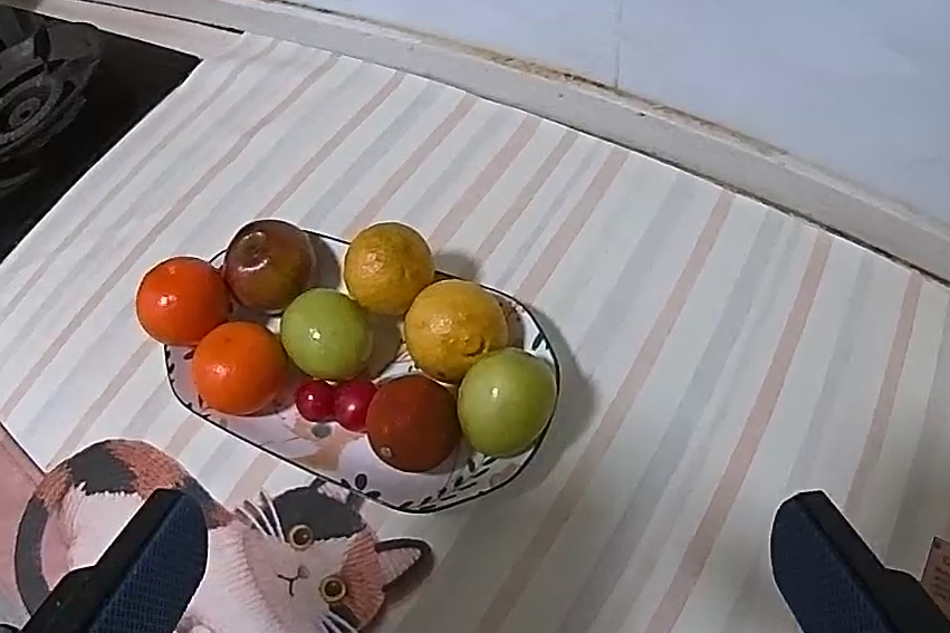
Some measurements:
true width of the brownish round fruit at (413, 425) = 52 mm
